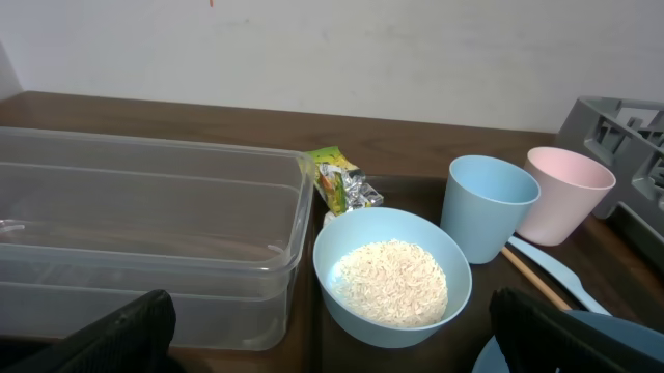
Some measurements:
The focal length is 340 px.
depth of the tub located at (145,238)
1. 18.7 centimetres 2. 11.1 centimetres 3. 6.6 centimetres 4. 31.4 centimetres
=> 4. 31.4 centimetres
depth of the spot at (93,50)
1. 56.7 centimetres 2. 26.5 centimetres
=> 1. 56.7 centimetres
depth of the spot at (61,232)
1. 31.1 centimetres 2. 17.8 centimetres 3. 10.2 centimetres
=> 1. 31.1 centimetres
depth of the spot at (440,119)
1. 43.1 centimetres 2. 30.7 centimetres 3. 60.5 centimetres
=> 3. 60.5 centimetres
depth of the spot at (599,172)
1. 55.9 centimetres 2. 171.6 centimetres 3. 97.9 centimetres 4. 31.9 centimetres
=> 4. 31.9 centimetres
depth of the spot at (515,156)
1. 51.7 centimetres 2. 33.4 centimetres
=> 1. 51.7 centimetres
